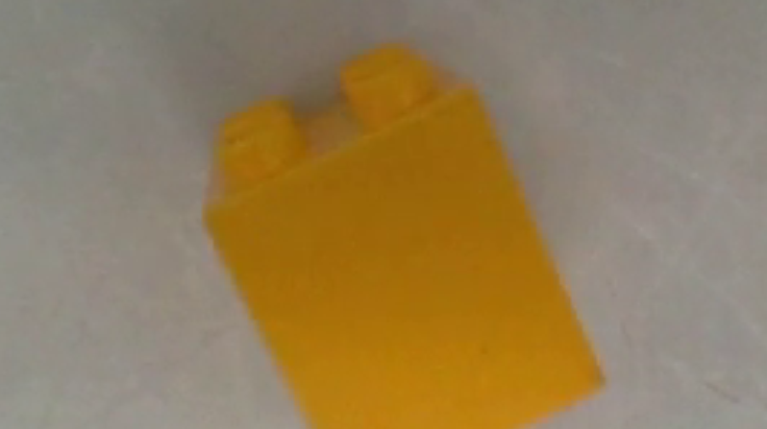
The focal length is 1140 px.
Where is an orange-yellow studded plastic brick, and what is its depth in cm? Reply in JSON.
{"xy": [373, 231], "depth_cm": 11.9}
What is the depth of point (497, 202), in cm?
12.1
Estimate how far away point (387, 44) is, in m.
0.15
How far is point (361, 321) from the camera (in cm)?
12.0
